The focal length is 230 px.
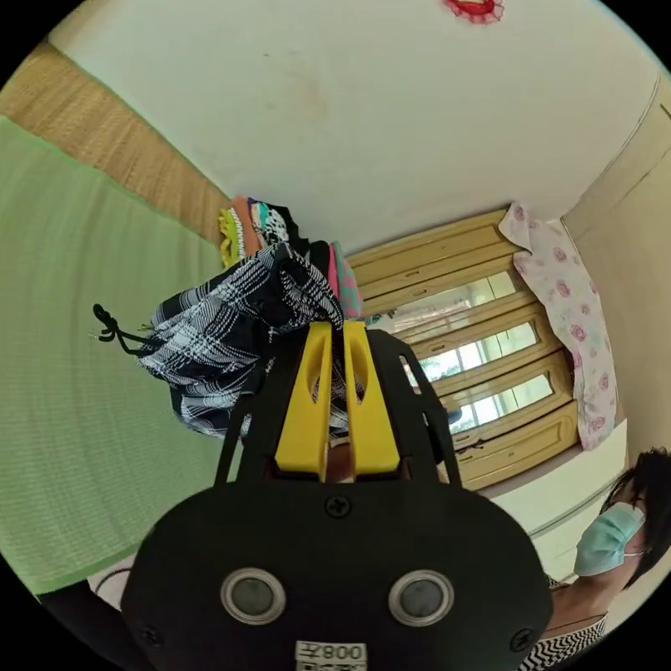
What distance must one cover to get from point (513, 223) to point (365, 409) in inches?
72.45

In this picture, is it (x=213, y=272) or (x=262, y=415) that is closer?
(x=262, y=415)

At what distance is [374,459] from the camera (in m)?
0.064

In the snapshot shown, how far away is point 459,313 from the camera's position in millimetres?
1503

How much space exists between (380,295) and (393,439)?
1690mm

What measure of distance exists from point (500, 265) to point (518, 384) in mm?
822

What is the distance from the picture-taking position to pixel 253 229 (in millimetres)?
850

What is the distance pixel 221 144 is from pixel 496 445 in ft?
7.419

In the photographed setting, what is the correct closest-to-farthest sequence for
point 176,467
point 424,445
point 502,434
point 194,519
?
point 194,519 → point 424,445 → point 176,467 → point 502,434

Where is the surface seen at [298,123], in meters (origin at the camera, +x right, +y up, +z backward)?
(-0.145, 0.807, -0.671)

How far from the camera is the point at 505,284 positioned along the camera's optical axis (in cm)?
135.1

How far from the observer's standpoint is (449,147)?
0.833 m

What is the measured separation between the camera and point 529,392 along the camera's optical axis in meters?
1.256

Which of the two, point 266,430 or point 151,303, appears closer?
point 266,430

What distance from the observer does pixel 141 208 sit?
1.437ft

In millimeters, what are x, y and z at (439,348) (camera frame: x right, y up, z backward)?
(729, -92, -1559)

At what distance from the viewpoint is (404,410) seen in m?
0.077

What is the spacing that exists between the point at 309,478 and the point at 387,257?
5.831 ft

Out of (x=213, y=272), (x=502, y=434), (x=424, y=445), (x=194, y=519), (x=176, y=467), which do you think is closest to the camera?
(x=194, y=519)

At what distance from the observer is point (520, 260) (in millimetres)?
1241

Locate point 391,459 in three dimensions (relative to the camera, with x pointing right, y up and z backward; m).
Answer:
(0.017, -0.037, -0.063)

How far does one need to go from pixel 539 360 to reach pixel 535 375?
105 millimetres

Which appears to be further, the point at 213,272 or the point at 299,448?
the point at 213,272
